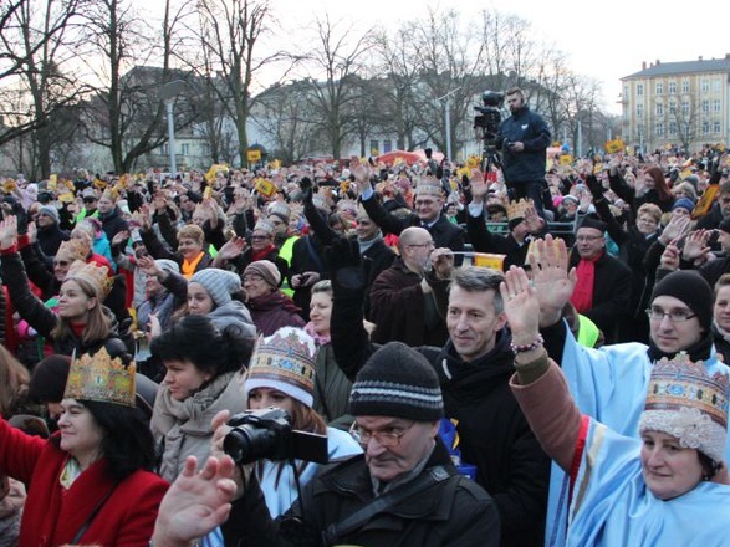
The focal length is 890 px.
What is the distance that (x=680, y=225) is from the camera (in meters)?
6.10

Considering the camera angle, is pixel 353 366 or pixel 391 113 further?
pixel 391 113

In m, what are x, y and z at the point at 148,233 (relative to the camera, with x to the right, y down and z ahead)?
(-2.03, -0.38, 8.45)

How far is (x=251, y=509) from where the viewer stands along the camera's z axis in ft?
8.13

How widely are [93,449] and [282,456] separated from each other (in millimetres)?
1178

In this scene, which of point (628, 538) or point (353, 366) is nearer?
point (628, 538)

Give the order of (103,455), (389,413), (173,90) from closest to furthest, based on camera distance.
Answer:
(389,413) < (103,455) < (173,90)

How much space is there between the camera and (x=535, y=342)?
2.88m

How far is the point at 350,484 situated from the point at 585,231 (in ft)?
16.0

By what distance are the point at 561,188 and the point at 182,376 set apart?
51.2ft

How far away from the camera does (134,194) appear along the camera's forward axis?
40.6 ft

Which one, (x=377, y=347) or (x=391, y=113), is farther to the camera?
(x=391, y=113)

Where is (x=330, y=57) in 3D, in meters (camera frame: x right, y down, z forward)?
(-2.02, -12.60, 52.08)

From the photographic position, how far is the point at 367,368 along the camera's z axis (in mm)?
2771

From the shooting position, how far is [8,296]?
6827 millimetres

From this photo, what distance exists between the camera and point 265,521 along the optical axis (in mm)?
2497

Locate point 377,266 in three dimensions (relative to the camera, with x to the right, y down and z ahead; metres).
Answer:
(0.10, -0.06, 7.37)

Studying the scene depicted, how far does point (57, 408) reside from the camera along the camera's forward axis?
4.05 m

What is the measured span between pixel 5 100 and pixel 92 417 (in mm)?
24856

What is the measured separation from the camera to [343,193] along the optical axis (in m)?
16.5

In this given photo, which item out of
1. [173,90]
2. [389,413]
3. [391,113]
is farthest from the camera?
[391,113]

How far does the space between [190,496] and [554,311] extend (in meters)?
1.77

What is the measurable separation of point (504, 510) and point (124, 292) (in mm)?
4601
